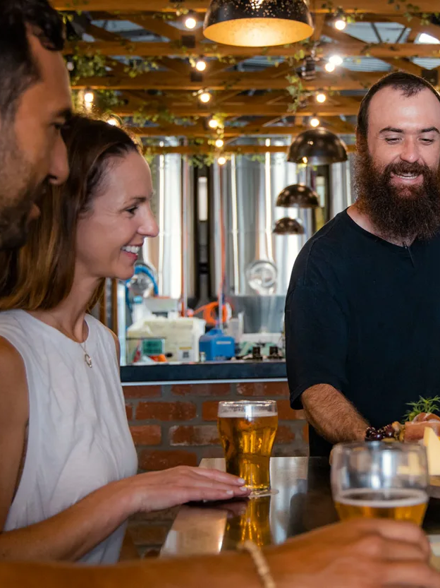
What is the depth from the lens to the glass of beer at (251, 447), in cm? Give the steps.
Edges: (250, 400), (250, 496)
Actual span across the view ≈ 17.4 cm
Span in the image = 496 - 400 = 96 px
Focal length ≈ 850 px
Depth = focal length * actual span / span in the image = 850 * 17.4 / 96 = 154.1 cm
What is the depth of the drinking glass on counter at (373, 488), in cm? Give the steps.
Edges: (330, 483), (429, 483)
Actual span across the view ≈ 11.0 cm
Span in the image = 429 - 330 = 99 px
Depth = focal length * actual span / span in the image = 850 * 11.0 / 99 = 94.4 cm
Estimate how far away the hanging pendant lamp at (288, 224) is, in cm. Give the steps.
Edges: (272, 229), (304, 229)
Actual span across the view ≈ 38.9 cm
Span in the image = 304 - 272 = 32 px
Depth = focal length * actual span / span in the image = 850 * 38.9 / 32 = 1033.3 cm
